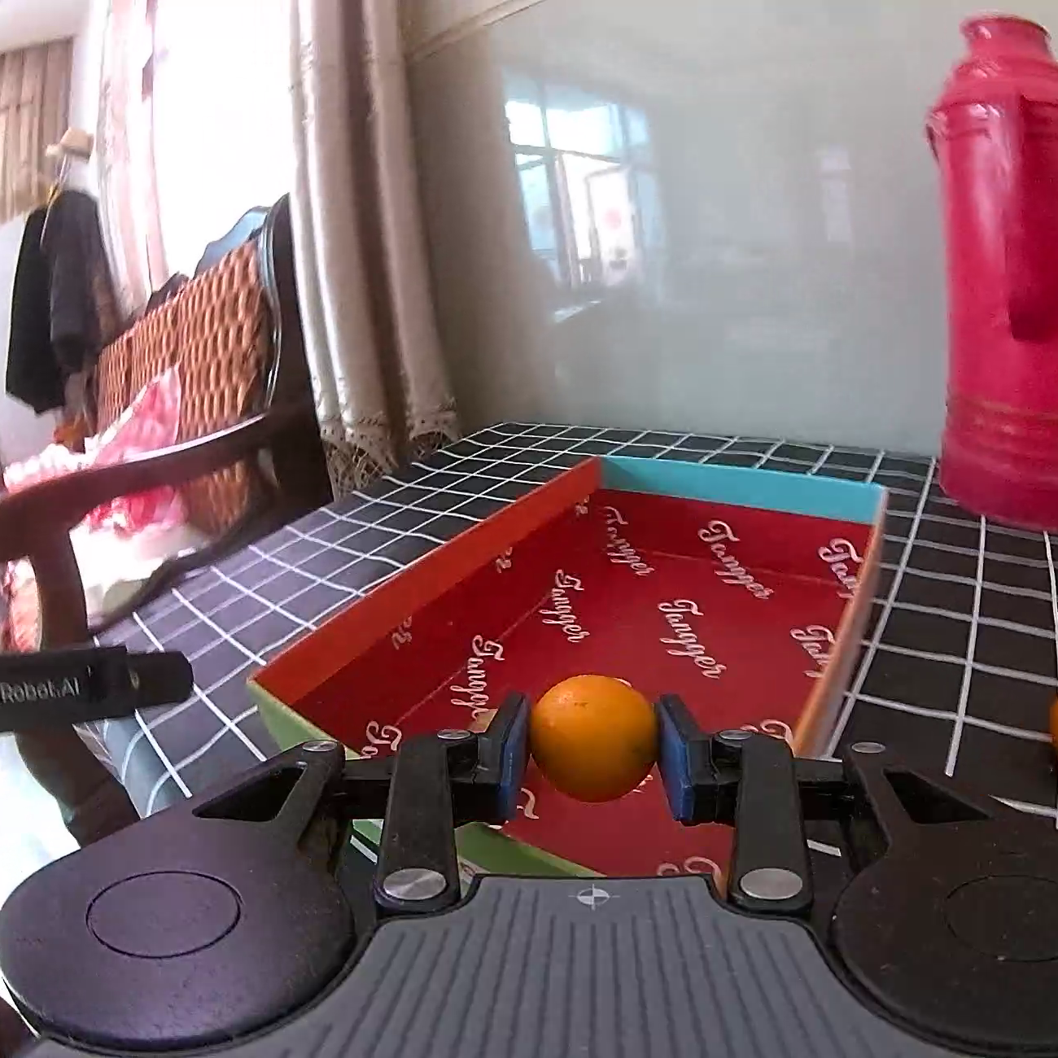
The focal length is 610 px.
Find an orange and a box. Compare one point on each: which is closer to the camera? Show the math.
Orange: at (592, 725), depth ≈ 11.8 cm
Box: at (718, 585), depth ≈ 30.8 cm
Comparison: 11.8 < 30.8
Closer to the camera: orange
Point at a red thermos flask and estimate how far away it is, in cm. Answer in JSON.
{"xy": [1030, 155], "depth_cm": 21.2}
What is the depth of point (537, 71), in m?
0.506
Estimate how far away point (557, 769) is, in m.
0.119
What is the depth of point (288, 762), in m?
0.081
